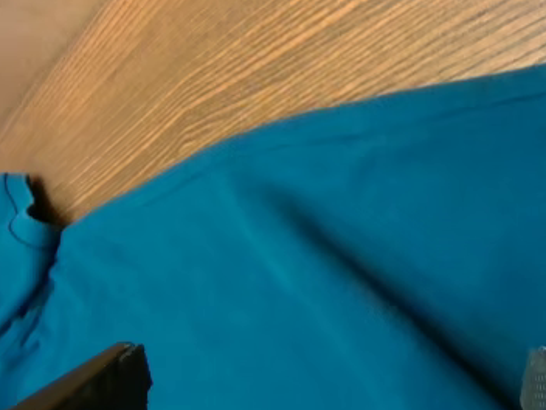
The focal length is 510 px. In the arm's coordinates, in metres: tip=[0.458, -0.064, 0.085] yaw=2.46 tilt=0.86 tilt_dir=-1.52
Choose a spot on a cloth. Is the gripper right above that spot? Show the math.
Cloth: at (438, 227)
Where the gripper would land: (506, 330)
Error right in the image ≈ -0.024 m
Error up in the image ≈ 0.036 m
Image right, in the arm's axes = (cos(yaw), sin(yaw)) = (cos(2.46), sin(2.46)) = (-0.777, 0.630)
Image up, in the arm's axes = (-sin(yaw), cos(yaw)) = (-0.630, -0.777)
Move = error right × image right + error up × image up = -0.024 × (-0.777, 0.630) + 0.036 × (-0.630, -0.777) = (-0.004, -0.043) m
Goal = tip + move = (0.458, -0.064) + (-0.004, -0.043) = (0.454, -0.107) m
Length of the move = √((-0.004)² + (-0.043)²) = 0.043 m
Lined up (within 0.02 m)? 0.043 ≥ 0.02, so no
